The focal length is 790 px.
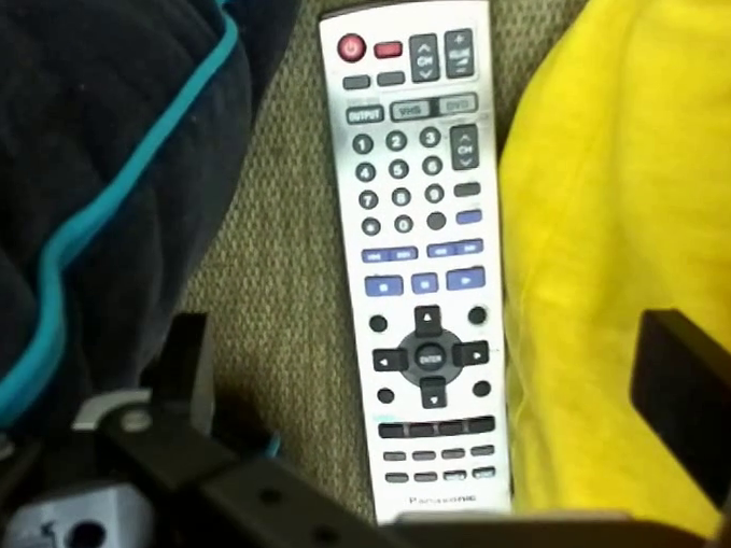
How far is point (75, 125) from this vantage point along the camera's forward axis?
0.14m

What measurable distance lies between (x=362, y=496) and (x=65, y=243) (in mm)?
211

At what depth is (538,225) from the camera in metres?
0.24

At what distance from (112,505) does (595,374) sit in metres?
0.16

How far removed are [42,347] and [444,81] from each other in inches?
6.15

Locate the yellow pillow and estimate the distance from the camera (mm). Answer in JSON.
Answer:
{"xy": [629, 219], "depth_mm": 216}

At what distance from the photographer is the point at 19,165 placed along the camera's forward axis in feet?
0.41

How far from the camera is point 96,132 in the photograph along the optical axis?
0.465 ft

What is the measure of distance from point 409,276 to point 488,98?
0.06 meters

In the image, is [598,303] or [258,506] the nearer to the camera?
[258,506]

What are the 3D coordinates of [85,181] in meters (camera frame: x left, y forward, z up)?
(0.051, 0.138, 0.017)

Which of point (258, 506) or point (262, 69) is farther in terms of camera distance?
point (262, 69)

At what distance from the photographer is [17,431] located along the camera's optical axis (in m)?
0.11

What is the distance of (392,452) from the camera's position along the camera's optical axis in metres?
0.28

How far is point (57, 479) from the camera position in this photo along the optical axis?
0.357 ft

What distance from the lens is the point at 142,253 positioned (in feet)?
0.50

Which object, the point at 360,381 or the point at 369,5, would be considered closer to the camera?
the point at 369,5

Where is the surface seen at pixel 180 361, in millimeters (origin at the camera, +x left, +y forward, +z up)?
(32, 133, -15)
